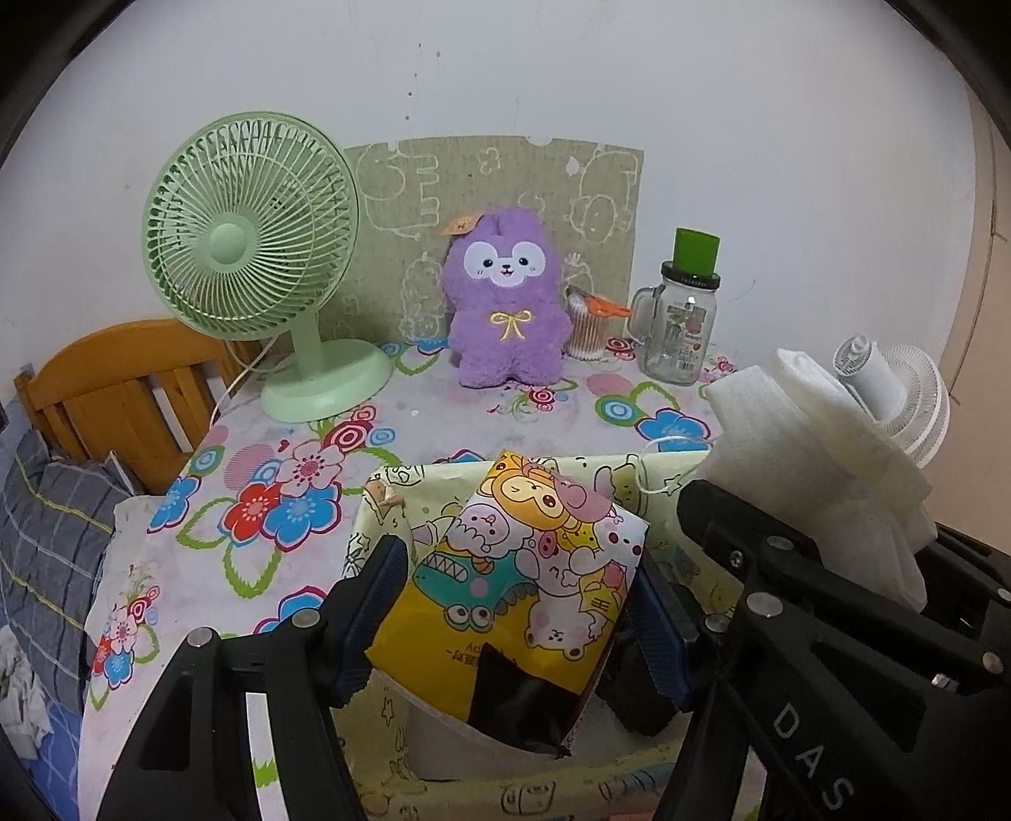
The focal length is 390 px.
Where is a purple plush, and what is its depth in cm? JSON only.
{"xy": [510, 326], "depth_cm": 39.7}
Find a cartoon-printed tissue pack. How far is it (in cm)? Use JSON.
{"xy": [528, 577], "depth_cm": 8.7}
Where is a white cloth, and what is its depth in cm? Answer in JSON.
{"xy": [795, 451], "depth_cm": 7.8}
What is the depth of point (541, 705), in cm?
6.7
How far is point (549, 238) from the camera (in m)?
0.461
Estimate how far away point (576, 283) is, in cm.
50.3
